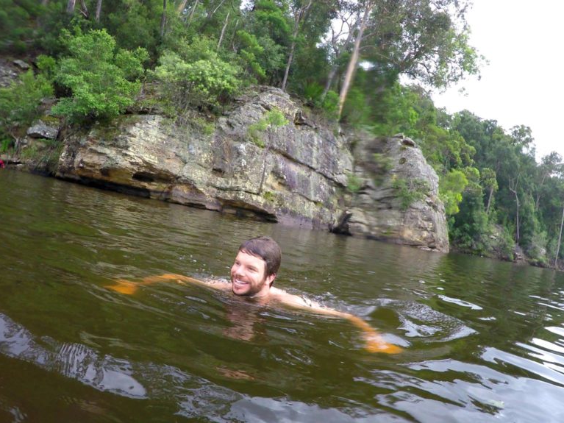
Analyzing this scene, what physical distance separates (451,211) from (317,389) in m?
33.9

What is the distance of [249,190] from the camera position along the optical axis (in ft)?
64.2

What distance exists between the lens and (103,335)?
231cm

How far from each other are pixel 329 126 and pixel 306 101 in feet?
7.79

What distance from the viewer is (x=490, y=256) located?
126 ft

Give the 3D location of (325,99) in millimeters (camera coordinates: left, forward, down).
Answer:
(-2927, 26281, -7438)

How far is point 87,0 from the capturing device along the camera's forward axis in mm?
26797

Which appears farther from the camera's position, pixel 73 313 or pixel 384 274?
pixel 384 274

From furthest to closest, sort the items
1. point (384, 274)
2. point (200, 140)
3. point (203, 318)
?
point (200, 140), point (384, 274), point (203, 318)

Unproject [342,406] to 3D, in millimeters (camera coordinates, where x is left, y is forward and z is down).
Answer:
(-309, 2001, 990)

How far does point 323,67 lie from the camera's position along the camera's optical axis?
2769cm

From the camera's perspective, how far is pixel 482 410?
223 cm

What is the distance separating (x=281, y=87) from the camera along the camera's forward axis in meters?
27.1

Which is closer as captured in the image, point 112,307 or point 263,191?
point 112,307

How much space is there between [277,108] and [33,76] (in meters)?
13.2

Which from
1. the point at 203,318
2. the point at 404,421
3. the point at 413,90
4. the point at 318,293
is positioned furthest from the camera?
the point at 413,90

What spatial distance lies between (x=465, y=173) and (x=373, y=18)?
64.5 ft

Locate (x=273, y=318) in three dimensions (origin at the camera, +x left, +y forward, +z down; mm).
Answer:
(70, 3420, 923)

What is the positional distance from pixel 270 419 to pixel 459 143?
143 feet

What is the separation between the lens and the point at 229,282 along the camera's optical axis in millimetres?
4290

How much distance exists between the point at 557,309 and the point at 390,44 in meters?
24.1

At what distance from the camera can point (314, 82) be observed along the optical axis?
27.6m

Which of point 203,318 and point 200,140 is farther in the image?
point 200,140
